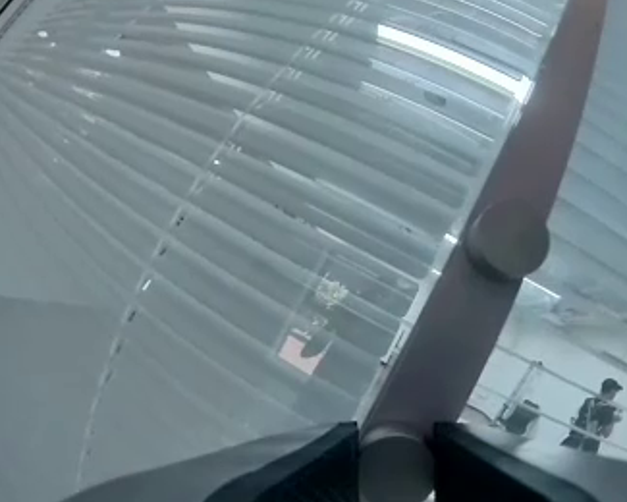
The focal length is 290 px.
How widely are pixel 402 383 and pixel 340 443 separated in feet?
0.12

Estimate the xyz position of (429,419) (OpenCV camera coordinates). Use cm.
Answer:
(4.7, 7.4, 10.6)

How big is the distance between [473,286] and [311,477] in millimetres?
89

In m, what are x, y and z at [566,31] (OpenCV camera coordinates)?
(0.143, -0.143, 0.114)

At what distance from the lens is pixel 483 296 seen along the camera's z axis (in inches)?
3.99

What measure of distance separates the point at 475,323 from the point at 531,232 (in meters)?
0.04

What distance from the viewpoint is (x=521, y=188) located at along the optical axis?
0.10 metres

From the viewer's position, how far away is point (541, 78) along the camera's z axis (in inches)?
4.44

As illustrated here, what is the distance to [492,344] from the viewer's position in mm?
97

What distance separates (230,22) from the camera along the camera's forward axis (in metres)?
0.21

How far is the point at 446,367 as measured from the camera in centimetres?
9.9

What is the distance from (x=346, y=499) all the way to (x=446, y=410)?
56 millimetres

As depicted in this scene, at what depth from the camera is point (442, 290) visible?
0.346ft

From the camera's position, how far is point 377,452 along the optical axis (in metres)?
0.09

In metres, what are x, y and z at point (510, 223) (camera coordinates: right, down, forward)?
(0.072, -0.012, 0.091)

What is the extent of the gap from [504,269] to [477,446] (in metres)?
0.06

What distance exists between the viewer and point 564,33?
0.11 metres
